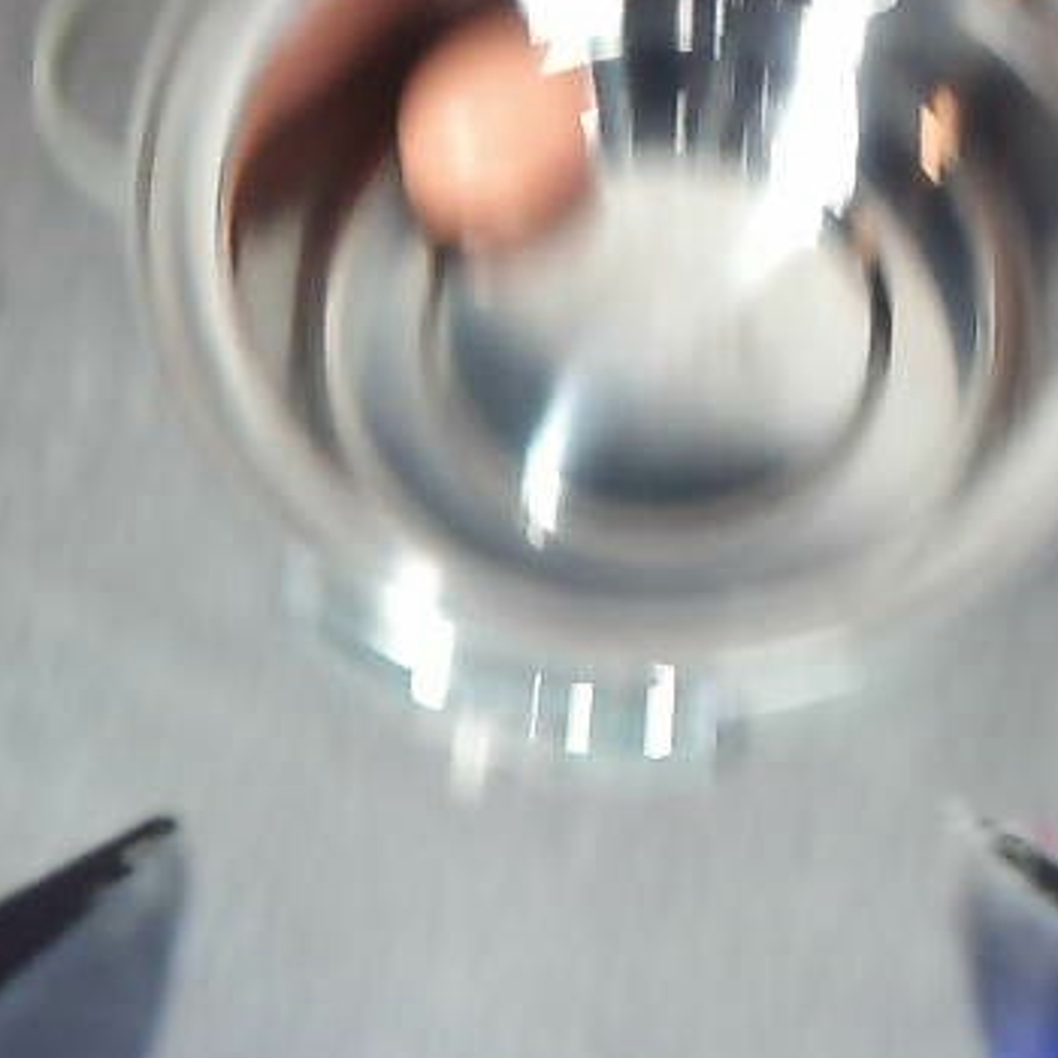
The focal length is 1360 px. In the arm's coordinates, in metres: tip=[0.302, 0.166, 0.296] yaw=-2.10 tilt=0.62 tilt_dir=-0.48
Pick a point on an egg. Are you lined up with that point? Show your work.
Egg: pixel (494, 134)
Spot straight below the gripper: (618, 903)
Offset right in the image ≈ -0.034 m
Offset up in the image ≈ 0.198 m
Image right, in the arm's axes = (cos(yaw), sin(yaw)) = (cos(-2.10), sin(-2.10)) = (-0.505, -0.863)
Image up, in the arm's axes = (-sin(yaw), cos(yaw)) = (0.863, -0.505)
Move = offset right · image right + offset up · image up = -0.034 · (-0.505, -0.863) + 0.198 · (0.863, -0.505) = (0.188, -0.071) m
New position = tip + move = (0.302, 0.166) + (0.188, -0.071) = (0.490, 0.095) m
Distance to move = √(0.188² + (-0.071)²) = 0.201 m
Lined up (within 0.02 m)? 0.201 ≥ 0.02, so no
